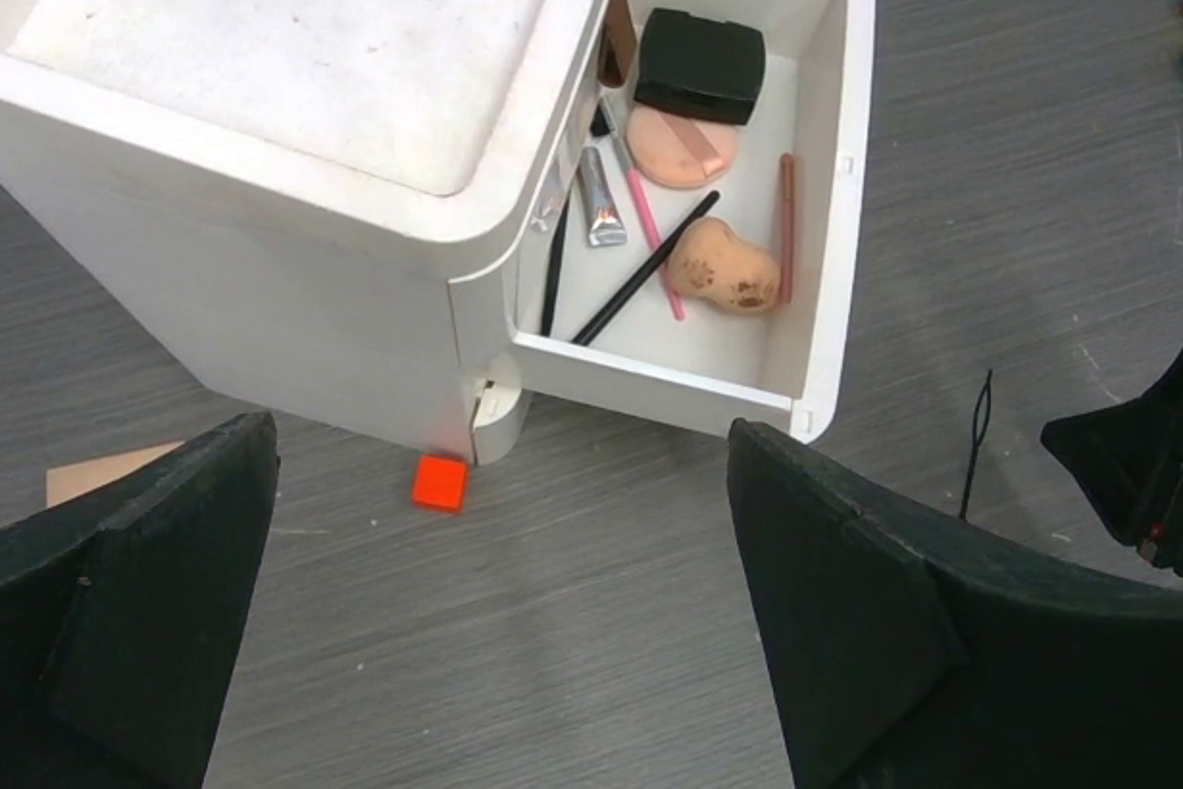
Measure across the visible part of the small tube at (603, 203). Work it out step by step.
Actual span ≈ 5.0 cm
Edges: (597, 151), (608, 245)
Span in the image = √((608 - 597)² + (245 - 151)²) = 95 px
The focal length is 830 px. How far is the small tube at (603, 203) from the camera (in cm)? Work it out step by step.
Depth = focal length · actual span / span in the image = 830 · 5.0 / 95 = 43.7 cm
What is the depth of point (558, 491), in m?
0.457
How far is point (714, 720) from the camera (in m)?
0.413
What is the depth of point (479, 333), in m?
0.297
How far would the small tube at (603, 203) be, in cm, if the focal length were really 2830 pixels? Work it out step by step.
Depth = focal length · actual span / span in the image = 2830 · 5.0 / 95 = 148.9 cm
